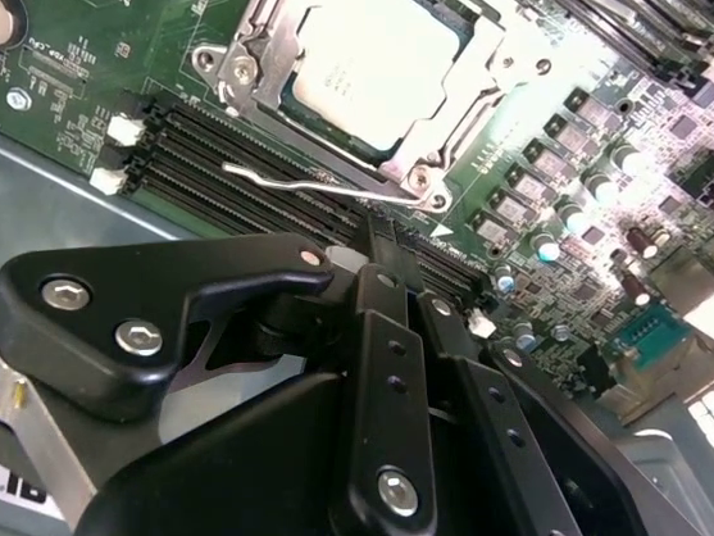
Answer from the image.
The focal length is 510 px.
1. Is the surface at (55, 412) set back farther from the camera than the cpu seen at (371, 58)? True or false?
False.
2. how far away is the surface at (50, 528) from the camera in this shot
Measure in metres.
It's about 0.10 m away.
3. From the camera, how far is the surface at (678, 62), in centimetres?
It's 16 cm away.
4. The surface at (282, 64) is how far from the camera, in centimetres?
It's 16 cm away.
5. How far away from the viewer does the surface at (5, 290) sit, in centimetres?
Roughly 7 cm from the viewpoint.
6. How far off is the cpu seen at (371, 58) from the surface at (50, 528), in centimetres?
Looks like 15 cm.
